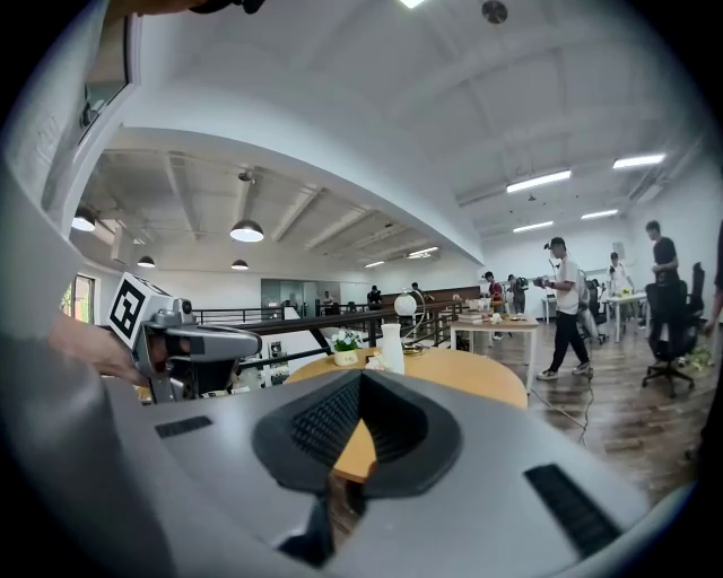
[request] Which is the more distant of the vase at [392, 348] and the spot at [467, 175]?
[reply] The spot at [467, 175].
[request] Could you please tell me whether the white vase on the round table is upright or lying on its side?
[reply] The white vase is standing upright.
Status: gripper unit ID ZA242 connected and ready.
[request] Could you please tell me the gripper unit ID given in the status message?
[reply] The gripper unit ID is ZA242.
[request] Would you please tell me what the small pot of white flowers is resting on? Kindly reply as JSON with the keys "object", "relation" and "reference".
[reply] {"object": "small pot of white flowers", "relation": "on", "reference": "round wooden table"}
[request] Between the spot at [446, 236] and the spot at [349, 150], which is further from where the shot was taken?
[reply] The spot at [446, 236].
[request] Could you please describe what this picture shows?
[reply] A wide-angle view from a gripper shows a bright, open room with white walls, a round wooden table holding a few decorative items, a second gripper held in a hand on the left, and several people standing around other tables in the background.
